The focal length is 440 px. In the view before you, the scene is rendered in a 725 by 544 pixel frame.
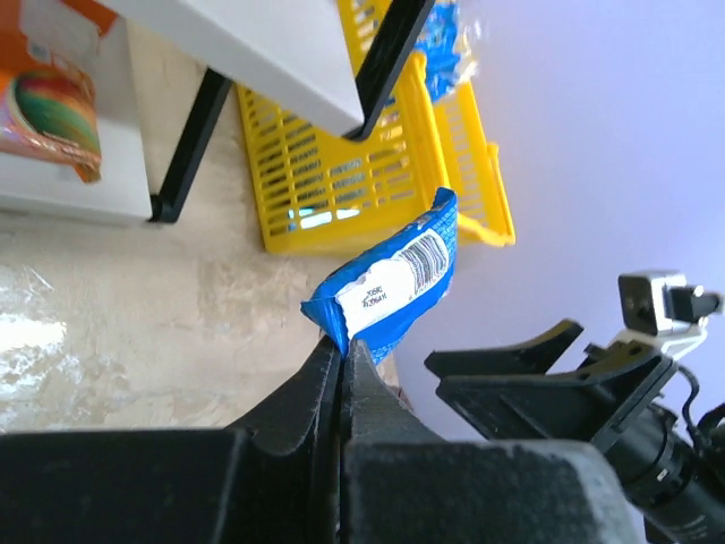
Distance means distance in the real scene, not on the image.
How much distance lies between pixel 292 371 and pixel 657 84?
640 millimetres

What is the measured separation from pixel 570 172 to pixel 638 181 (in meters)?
0.093

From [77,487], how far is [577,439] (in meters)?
0.267

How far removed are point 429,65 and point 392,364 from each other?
18.53 inches

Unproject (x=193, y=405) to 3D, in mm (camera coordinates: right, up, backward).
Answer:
(-157, -115, -391)

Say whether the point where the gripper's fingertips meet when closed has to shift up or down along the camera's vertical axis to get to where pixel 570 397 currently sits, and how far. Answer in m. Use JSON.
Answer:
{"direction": "down", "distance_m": 0.044}

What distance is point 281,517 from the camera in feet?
0.178

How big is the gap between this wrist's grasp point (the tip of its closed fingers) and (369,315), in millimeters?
14

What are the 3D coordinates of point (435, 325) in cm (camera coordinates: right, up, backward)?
(11.5, -8.8, -77.4)

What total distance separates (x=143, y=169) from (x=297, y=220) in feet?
0.535

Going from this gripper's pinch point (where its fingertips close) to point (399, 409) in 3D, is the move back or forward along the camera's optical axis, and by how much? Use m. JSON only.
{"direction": "back", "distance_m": 0.061}

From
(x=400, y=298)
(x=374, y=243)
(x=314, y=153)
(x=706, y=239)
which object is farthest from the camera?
(x=706, y=239)

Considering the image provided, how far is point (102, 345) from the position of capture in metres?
0.333

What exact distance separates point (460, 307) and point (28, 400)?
60.3 cm

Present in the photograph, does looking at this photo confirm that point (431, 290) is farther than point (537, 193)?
No

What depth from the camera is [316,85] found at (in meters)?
0.233

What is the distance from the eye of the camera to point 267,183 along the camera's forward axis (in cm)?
51.5

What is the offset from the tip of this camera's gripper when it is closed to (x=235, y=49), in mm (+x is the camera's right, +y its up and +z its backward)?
(-50, 121, -39)

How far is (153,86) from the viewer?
1.424 ft

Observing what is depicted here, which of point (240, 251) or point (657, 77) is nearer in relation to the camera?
point (240, 251)

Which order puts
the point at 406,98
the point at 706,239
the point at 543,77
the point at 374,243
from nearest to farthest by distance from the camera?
1. the point at 406,98
2. the point at 374,243
3. the point at 706,239
4. the point at 543,77

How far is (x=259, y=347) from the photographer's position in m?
0.481

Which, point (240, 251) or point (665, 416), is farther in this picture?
point (240, 251)

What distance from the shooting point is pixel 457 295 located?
75.7 cm

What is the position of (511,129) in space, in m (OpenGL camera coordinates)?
(0.231, 0.238, -0.716)

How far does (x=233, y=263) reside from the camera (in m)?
0.477

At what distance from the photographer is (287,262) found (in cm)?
55.9
